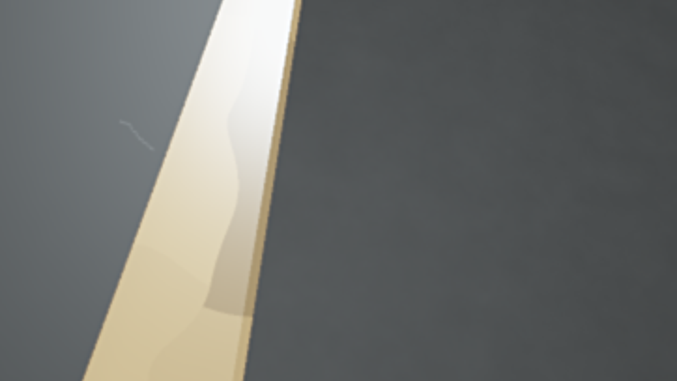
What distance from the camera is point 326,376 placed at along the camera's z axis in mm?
894

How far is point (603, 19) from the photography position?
4.050 ft

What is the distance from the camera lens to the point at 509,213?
104.2 cm

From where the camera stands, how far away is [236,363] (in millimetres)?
168

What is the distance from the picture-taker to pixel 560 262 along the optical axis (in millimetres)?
1025

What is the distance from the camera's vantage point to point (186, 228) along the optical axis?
0.179m
